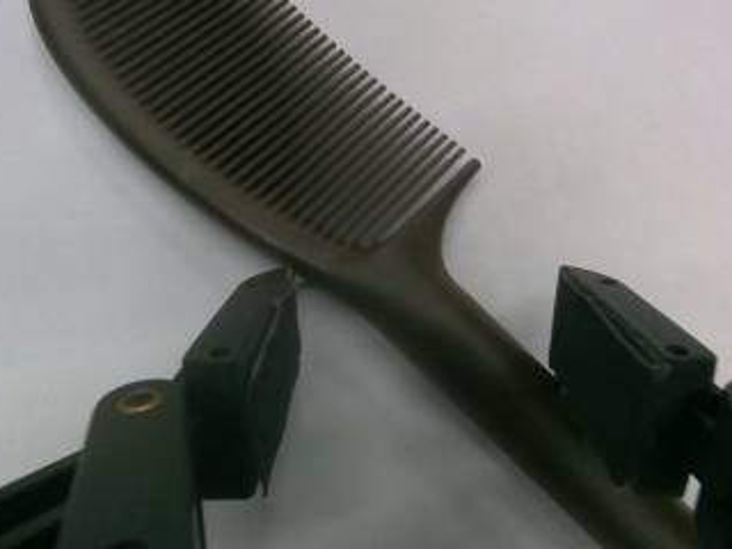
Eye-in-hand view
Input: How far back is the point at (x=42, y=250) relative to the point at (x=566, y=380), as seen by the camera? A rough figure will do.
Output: 2 centimeters
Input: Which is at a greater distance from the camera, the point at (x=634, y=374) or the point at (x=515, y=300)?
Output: the point at (x=515, y=300)
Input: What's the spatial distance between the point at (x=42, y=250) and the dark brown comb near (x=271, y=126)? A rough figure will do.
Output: 6 centimeters
